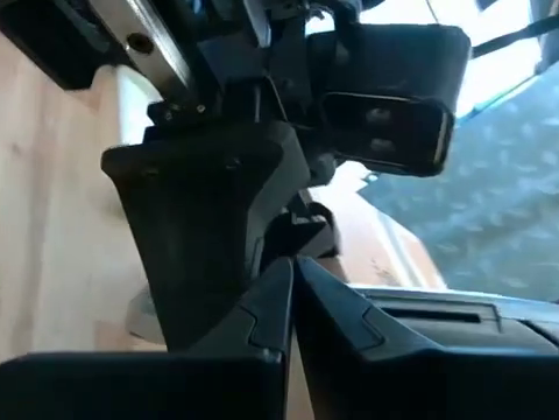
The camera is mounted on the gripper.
In this image, the depth of the spot at (58, 98) is roughly 15 inches.
The distance from the camera to the spot at (415, 253) is 17 inches.
In this image, the depth of the spot at (100, 261) is roughly 12 inches.
The distance from the camera to the spot at (327, 366) comes out to 3 inches.
The z-distance from the camera to the spot at (211, 175) is 4 inches.
The spot at (2, 329) is at a depth of 9 inches.
From where the picture was taken, the spot at (339, 271) is about 10 inches away.
